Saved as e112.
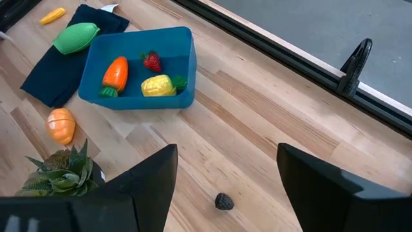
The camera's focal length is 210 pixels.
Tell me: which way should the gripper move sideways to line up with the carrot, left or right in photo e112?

left

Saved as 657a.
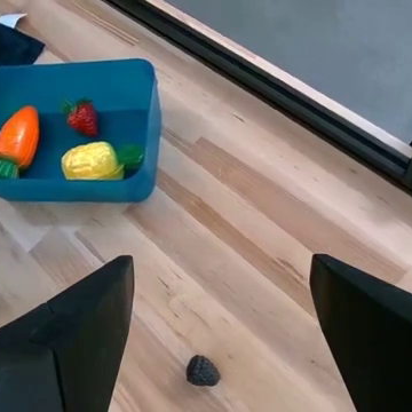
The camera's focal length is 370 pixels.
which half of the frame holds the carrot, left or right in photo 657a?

left

